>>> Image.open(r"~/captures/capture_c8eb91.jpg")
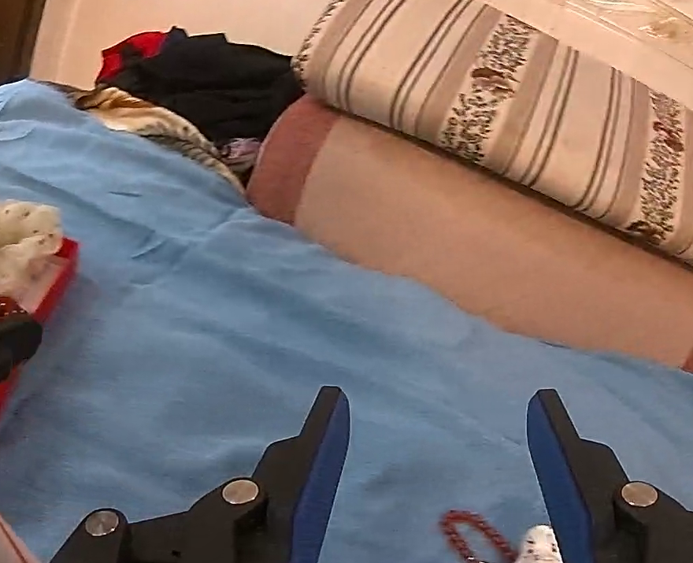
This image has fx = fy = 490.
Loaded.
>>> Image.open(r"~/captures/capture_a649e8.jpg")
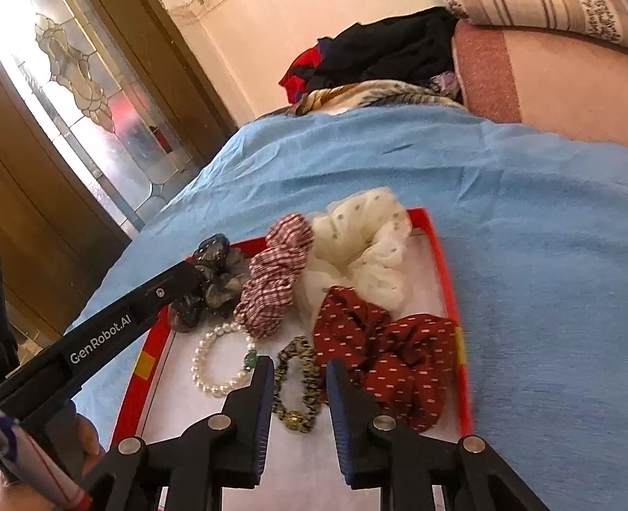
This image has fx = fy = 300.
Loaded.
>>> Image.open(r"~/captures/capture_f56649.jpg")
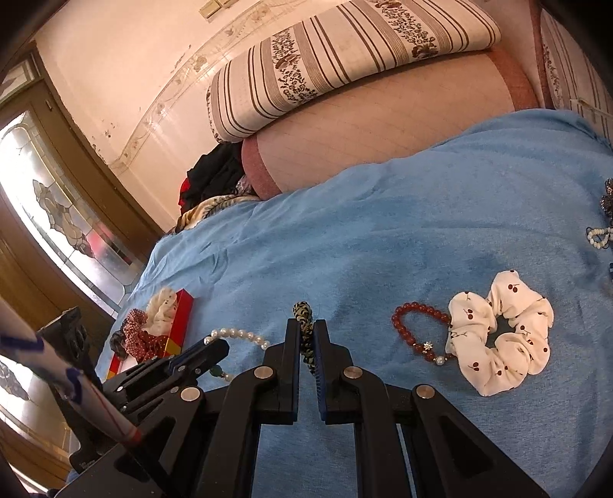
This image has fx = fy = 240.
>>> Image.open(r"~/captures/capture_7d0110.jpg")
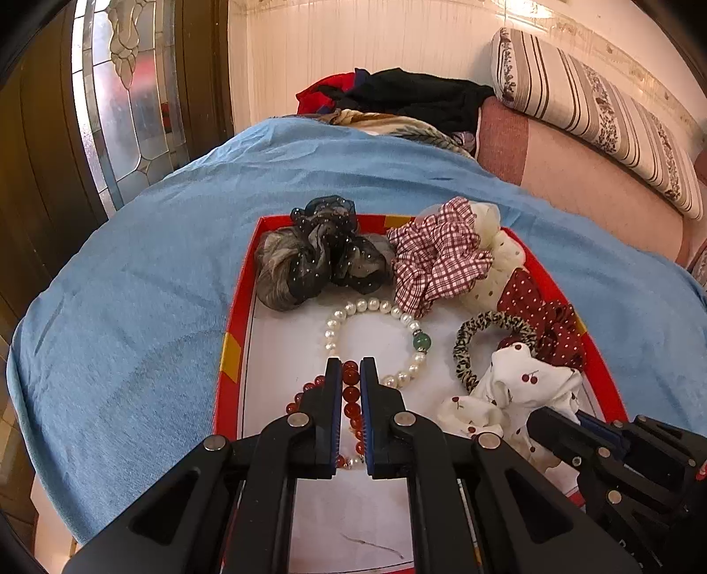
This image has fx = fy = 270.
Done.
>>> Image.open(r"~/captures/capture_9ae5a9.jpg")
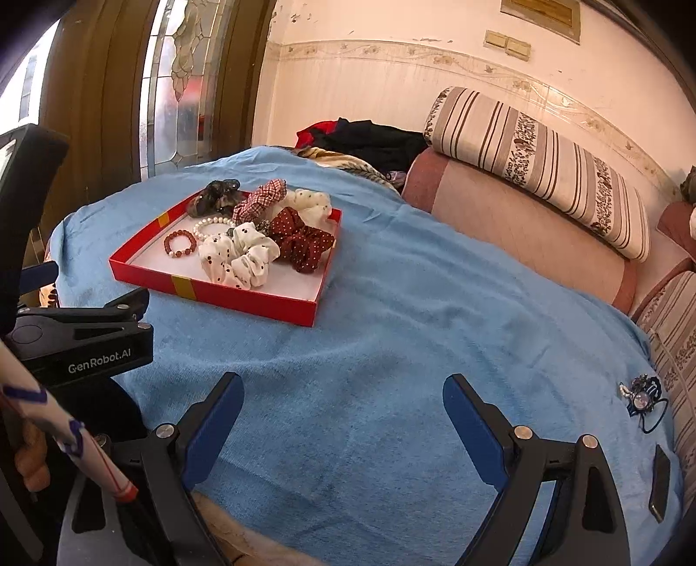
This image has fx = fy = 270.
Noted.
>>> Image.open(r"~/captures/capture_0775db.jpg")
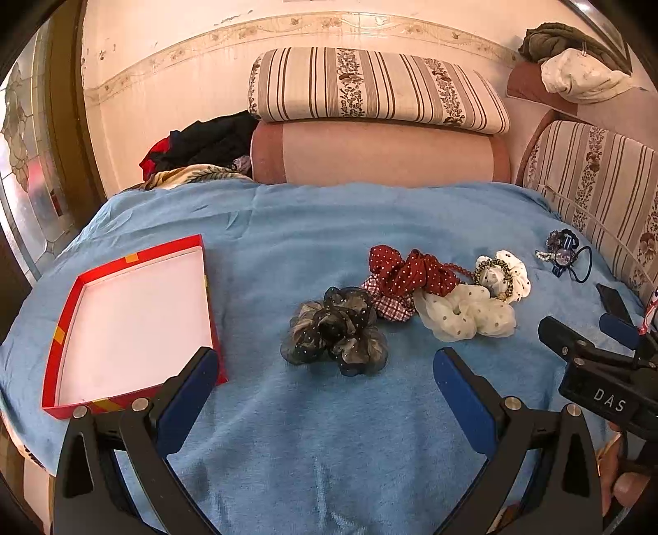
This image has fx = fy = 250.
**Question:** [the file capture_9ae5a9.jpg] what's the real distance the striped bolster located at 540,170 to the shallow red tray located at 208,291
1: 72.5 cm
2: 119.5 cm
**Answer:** 1: 72.5 cm

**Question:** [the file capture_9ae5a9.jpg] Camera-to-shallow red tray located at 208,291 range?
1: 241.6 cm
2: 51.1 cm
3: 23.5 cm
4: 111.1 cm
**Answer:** 3: 23.5 cm

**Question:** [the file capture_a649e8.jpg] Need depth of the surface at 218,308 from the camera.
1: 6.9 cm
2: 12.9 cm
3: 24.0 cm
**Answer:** 3: 24.0 cm

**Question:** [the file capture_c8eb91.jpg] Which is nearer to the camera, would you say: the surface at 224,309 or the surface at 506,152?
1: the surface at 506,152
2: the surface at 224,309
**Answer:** 2: the surface at 224,309

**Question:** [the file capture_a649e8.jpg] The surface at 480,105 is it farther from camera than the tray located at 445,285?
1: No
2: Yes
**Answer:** 2: Yes

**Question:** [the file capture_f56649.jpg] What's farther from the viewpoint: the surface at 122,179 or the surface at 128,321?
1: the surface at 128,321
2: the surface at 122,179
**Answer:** 2: the surface at 122,179

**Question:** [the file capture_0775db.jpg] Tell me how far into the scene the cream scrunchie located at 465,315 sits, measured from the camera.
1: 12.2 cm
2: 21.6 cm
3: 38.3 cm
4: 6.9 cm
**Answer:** 2: 21.6 cm

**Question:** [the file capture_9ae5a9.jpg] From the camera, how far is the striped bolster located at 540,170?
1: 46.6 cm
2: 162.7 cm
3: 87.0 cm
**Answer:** 1: 46.6 cm

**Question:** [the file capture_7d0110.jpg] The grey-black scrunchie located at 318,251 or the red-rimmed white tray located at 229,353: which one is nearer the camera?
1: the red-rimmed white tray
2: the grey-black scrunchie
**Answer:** 1: the red-rimmed white tray

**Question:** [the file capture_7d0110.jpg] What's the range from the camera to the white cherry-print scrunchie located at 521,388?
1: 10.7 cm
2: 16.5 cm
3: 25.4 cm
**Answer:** 1: 10.7 cm

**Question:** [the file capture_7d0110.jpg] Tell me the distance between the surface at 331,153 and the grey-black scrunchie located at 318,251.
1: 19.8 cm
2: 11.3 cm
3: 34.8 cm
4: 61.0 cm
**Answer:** 3: 34.8 cm

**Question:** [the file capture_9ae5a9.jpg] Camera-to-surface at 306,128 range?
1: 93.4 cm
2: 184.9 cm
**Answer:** 1: 93.4 cm

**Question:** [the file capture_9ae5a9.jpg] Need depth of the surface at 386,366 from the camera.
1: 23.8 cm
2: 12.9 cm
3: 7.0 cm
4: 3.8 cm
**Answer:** 1: 23.8 cm

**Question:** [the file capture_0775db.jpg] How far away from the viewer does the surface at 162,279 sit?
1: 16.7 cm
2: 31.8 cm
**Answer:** 2: 31.8 cm

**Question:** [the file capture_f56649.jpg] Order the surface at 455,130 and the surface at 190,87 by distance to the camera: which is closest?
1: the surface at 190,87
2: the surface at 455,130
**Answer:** 2: the surface at 455,130

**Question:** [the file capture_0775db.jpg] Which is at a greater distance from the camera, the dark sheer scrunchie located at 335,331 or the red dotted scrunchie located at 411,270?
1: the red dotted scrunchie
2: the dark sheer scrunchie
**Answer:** 1: the red dotted scrunchie

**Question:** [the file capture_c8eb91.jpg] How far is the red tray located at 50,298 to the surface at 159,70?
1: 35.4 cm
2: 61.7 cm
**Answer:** 2: 61.7 cm

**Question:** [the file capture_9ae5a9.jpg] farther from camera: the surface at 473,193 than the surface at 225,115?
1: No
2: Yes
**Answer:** 1: No

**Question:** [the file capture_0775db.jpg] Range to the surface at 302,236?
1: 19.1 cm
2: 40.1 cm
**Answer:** 2: 40.1 cm

